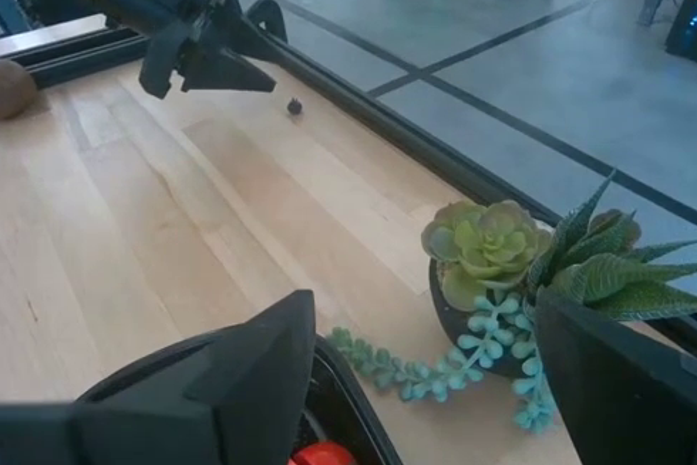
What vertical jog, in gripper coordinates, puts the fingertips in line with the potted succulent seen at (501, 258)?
Down by 1.3 inches
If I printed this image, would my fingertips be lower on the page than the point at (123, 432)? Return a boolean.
False
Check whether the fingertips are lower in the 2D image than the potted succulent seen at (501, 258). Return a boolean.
True
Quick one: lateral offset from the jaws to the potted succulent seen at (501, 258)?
Right by 2.0 inches
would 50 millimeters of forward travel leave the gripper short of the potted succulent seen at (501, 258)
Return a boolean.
True
